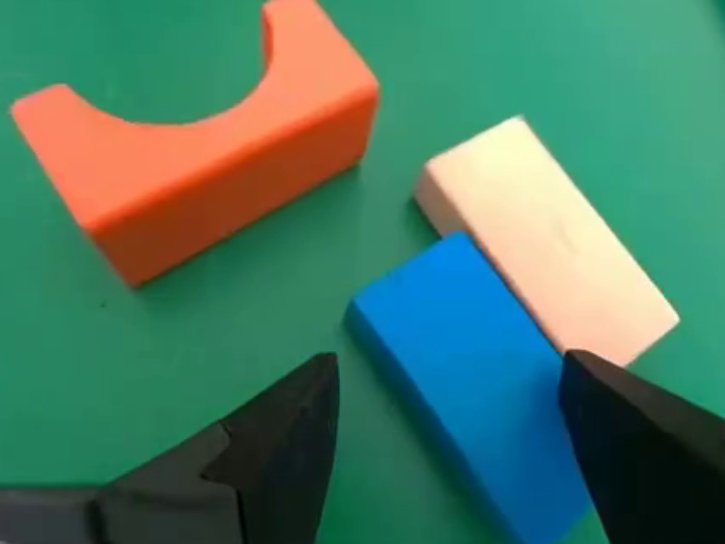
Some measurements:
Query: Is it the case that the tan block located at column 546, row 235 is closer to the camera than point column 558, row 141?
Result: Yep
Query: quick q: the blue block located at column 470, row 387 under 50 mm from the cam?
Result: Nope
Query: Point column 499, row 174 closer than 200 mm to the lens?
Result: Yep
